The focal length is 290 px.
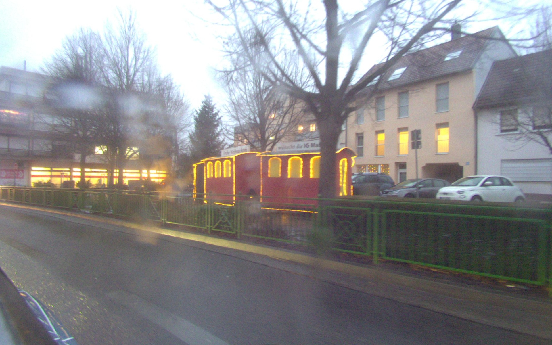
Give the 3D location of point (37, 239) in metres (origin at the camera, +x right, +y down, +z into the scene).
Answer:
(-5.76, 1.64, 7.06)

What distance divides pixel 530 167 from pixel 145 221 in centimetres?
2163

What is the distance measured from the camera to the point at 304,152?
1036 cm

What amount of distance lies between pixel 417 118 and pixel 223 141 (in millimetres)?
15096

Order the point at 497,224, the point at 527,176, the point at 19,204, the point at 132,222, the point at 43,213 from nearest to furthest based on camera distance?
the point at 497,224 → the point at 132,222 → the point at 43,213 → the point at 19,204 → the point at 527,176

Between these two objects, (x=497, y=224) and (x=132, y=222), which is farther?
(x=132, y=222)

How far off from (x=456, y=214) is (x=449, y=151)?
19.8 m

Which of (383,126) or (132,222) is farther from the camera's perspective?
(383,126)

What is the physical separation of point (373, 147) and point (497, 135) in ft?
28.1

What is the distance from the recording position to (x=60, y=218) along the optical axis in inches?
431

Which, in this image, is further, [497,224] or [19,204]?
[19,204]

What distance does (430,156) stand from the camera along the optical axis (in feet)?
70.5

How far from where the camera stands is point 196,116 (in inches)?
833

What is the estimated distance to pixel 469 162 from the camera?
19.6 meters

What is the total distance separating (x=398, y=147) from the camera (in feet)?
77.2

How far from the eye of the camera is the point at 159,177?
4097 cm

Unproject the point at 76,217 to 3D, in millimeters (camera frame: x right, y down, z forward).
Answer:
(-7428, 1706, 10939)

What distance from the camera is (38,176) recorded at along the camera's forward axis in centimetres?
3359

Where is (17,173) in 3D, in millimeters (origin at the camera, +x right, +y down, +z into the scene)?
(-28454, 174, 32081)

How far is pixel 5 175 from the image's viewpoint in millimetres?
31468

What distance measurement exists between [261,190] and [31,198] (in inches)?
495

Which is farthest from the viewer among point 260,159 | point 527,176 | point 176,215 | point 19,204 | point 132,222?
point 527,176

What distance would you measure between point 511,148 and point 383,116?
9.02 m
